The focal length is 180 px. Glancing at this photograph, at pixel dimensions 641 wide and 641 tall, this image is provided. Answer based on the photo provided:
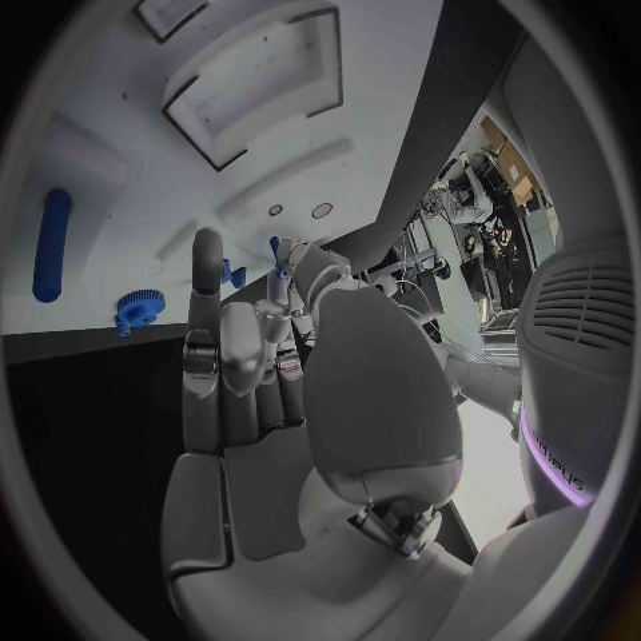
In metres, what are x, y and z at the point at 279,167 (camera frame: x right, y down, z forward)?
(-0.026, -0.085, 0.106)

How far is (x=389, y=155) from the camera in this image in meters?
0.128

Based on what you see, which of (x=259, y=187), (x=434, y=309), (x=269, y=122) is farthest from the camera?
(x=434, y=309)

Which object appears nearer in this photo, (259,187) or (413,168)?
(259,187)

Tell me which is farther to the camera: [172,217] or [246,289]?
[246,289]

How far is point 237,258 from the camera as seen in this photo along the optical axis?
0.181m

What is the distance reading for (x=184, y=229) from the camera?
11.1 centimetres

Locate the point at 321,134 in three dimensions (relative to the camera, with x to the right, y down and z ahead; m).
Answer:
(0.003, -0.096, 0.091)

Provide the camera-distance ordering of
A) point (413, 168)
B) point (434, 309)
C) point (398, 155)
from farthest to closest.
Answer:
point (434, 309) → point (413, 168) → point (398, 155)

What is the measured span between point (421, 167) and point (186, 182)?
0.754ft

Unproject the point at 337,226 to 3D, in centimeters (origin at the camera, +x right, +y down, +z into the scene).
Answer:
(2.8, -9.9, 22.2)

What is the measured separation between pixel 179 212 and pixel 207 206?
0.021 metres

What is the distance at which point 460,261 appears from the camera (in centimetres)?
257.6

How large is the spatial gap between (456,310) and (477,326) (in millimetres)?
522

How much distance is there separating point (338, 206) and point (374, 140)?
0.074 m

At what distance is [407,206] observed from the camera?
25.1 centimetres

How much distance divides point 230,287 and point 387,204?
0.843 feet

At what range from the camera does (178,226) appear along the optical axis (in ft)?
0.346

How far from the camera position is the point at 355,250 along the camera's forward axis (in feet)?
1.216

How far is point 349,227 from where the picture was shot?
9.63 inches

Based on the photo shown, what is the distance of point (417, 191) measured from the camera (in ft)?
0.697

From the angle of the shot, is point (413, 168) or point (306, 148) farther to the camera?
point (413, 168)

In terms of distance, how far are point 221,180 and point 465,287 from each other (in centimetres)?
376.7
